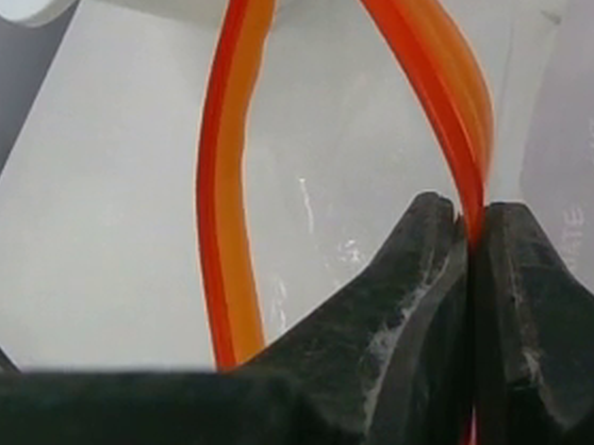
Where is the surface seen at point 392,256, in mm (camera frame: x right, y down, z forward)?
(12, 4, 118)

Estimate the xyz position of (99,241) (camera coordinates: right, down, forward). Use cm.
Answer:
(-12.3, 1.0, 63.9)

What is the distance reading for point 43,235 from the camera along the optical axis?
2.243 feet

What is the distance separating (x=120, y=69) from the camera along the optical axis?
65.6 centimetres

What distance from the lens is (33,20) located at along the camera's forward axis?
0.457 m

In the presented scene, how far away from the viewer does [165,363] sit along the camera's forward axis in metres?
0.574

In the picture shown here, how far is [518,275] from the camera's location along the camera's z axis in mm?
107

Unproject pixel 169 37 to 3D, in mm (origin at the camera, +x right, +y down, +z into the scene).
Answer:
(-81, -123, 622)

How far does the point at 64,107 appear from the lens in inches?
27.41

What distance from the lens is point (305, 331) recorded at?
95 millimetres

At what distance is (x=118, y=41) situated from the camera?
66.4 centimetres

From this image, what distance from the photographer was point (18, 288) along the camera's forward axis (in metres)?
0.693
